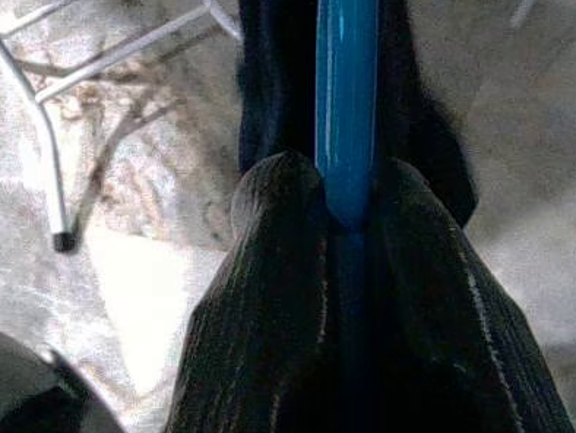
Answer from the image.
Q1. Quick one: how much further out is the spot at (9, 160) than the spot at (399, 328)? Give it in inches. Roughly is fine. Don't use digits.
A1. Thirty-eight inches.

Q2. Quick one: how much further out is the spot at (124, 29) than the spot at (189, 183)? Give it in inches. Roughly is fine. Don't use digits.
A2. Eight inches.

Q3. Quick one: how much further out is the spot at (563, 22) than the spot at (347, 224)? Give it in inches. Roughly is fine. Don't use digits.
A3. Thirty-four inches.

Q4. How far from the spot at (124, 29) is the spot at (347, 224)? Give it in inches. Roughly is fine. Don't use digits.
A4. Forty-six inches.

